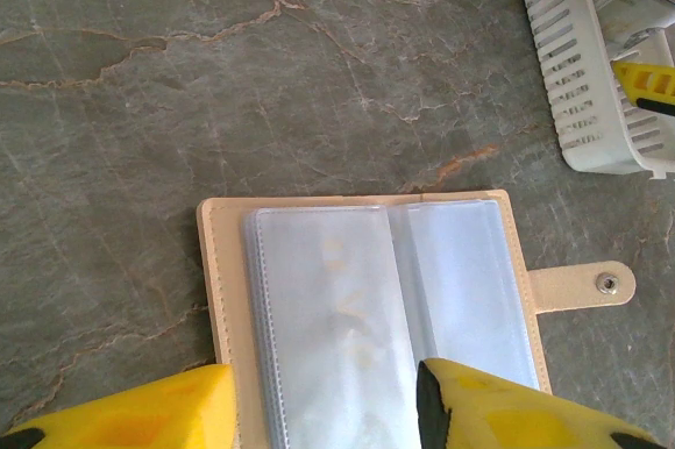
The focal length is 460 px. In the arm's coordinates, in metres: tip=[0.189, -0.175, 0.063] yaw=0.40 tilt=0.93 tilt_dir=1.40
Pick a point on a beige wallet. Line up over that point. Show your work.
Beige wallet: at (597, 284)
Spot straight below the gripper: (220, 375)
Offset right in the picture ≈ 0.180 m
Offset up in the picture ≈ 0.036 m
Picture right, in the arm's axes = (cos(yaw), sin(yaw)) = (cos(0.40), sin(0.40)) = (0.921, 0.389)
Picture up, in the arm's axes = (-sin(yaw), cos(yaw)) = (-0.389, 0.921)
Move = offset right × picture right + offset up × picture up = 0.180 × (0.921, 0.389) + 0.036 × (-0.389, 0.921) = (0.152, 0.103) m
New position = tip + move = (0.189, -0.175) + (0.152, 0.103) = (0.341, -0.072) m
Distance to move = √(0.152² + 0.103²) = 0.184 m
Already lined up (within 0.02 m)? 0.184 ≥ 0.02, so no
